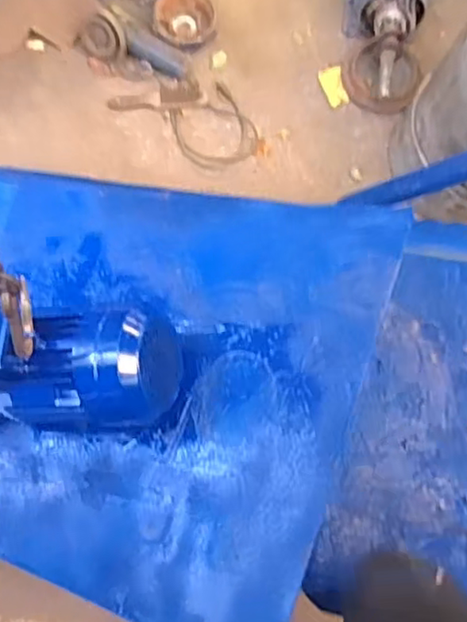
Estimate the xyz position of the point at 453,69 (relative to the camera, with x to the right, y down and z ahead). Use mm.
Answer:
(434, -474, 1389)

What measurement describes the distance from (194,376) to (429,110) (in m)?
0.872

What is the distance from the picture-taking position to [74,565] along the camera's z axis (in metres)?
0.962

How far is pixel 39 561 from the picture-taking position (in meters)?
0.982

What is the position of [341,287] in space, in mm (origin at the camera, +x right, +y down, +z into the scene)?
(159, -31, 979)

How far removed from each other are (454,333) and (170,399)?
25.73 inches

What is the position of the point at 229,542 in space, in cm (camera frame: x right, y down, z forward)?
(-0.4, 33.2, 87.2)

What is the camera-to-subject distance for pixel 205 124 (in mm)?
1659

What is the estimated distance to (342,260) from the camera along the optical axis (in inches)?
39.58

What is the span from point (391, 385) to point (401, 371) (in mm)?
38

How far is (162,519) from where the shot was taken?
36.72 inches

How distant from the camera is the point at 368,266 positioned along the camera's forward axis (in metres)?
0.972

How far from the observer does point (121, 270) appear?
116.8 cm

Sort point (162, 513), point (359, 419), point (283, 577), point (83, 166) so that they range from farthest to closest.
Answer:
1. point (83, 166)
2. point (359, 419)
3. point (162, 513)
4. point (283, 577)

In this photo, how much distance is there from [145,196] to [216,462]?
0.549 m

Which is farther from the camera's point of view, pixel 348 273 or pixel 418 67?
pixel 418 67

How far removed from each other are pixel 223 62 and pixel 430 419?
41.42 inches

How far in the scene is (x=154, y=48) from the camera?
5.458ft

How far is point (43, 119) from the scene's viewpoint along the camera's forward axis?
1.641 m

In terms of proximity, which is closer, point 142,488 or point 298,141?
point 142,488

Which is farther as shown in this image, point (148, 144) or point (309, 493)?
point (148, 144)

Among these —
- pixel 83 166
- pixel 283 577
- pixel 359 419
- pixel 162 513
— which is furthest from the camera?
pixel 83 166

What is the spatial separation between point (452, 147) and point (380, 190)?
244 mm
